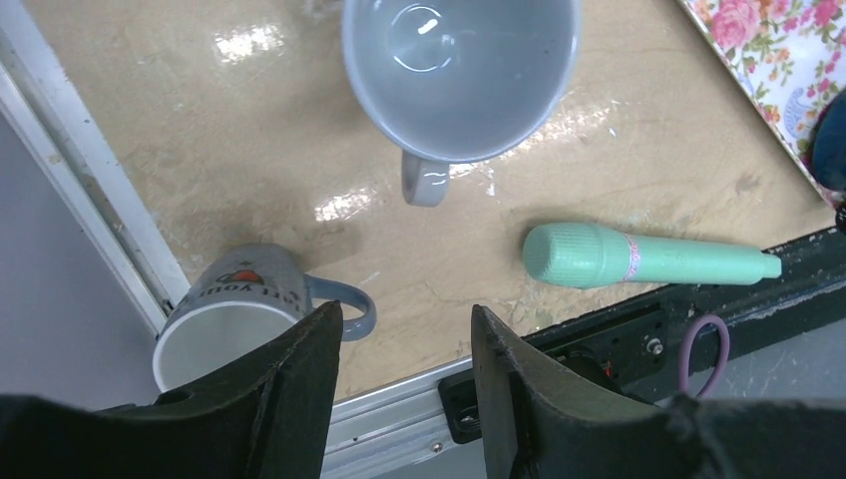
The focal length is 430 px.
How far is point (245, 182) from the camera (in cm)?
24.2
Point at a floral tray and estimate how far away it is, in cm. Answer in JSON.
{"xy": [776, 39], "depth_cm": 27.8}
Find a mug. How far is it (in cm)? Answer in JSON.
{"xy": [459, 65], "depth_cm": 21.2}
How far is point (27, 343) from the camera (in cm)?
21.0
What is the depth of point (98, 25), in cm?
19.7
